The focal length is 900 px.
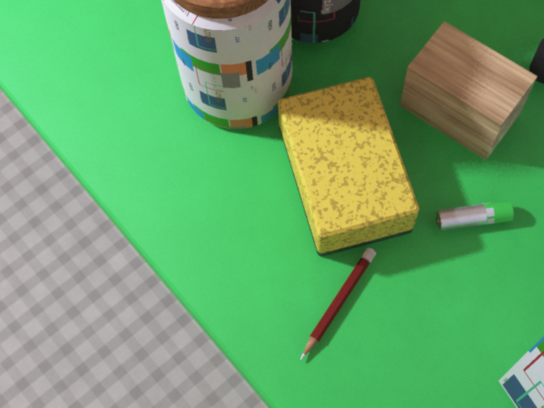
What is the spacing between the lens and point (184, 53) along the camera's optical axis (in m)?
0.57

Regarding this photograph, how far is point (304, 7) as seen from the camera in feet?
2.07

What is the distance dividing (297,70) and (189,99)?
8.6cm

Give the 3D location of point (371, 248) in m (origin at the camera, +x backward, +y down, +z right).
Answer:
(-0.607, 0.030, 0.067)

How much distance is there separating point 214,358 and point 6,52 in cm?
61.8

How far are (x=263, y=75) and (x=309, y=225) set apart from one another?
0.11 m

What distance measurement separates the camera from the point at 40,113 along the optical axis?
0.66 meters

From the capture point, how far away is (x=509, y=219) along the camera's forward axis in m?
0.61

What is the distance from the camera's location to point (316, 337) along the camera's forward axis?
1.918ft

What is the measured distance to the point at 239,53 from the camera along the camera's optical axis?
55.3 centimetres

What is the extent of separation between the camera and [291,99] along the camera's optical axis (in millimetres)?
613

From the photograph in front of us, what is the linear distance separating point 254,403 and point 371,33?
63.6 centimetres

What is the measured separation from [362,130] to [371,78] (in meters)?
0.04

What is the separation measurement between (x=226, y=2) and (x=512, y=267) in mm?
262

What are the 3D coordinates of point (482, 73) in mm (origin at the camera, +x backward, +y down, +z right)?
(-600, -87, 141)

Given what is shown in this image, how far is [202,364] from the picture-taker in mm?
1194

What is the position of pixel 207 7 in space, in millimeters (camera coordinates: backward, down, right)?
(-513, -112, -37)

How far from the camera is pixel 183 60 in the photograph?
0.58 meters
